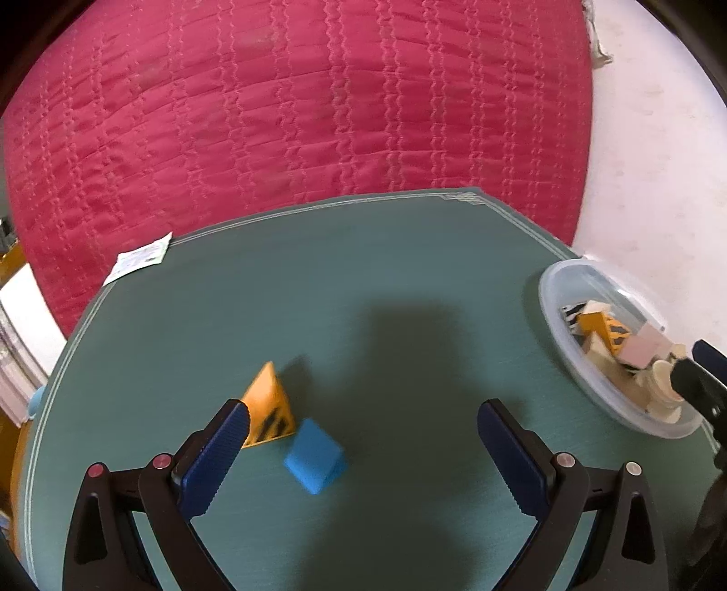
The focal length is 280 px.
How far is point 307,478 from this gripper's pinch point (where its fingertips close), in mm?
65

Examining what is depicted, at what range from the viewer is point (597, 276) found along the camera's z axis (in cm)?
24.4

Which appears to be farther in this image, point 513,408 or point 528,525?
point 513,408

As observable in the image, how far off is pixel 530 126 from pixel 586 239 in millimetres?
465

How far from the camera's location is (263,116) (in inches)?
15.12

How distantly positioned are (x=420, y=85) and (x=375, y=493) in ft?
2.050

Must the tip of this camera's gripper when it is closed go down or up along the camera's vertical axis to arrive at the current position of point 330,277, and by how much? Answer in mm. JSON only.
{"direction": "up", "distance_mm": 78}

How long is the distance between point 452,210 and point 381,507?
0.434 m

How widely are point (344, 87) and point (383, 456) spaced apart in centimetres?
55.8

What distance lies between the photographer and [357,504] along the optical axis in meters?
0.131

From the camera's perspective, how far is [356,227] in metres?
0.382

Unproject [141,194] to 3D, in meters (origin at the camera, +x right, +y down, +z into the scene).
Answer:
(-0.447, -0.248, 0.384)

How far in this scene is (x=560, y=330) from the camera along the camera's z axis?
0.171 meters

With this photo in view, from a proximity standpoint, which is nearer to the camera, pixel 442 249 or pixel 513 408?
pixel 513 408

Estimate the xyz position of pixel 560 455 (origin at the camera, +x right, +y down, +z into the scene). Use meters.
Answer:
(0.062, 0.043, 0.065)

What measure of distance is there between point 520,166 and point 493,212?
0.952 feet

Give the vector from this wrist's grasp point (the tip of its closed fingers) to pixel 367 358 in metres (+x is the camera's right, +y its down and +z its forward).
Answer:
(0.002, -0.005, 0.078)

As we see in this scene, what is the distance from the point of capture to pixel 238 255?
34.7 centimetres

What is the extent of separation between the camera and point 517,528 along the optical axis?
10.8 centimetres

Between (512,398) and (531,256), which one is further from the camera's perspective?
(531,256)

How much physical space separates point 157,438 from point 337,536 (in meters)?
0.150

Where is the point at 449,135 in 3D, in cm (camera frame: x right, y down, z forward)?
(17.7, -39.0, 48.3)

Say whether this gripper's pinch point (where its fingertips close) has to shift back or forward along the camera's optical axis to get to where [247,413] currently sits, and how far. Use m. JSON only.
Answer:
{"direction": "back", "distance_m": 0.025}

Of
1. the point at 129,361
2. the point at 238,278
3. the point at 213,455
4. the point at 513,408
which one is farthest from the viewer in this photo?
the point at 238,278

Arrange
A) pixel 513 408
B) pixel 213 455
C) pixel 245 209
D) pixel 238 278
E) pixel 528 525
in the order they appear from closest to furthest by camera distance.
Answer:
1. pixel 213 455
2. pixel 528 525
3. pixel 513 408
4. pixel 238 278
5. pixel 245 209

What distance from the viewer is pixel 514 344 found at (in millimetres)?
209

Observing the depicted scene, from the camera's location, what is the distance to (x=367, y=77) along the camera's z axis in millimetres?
376
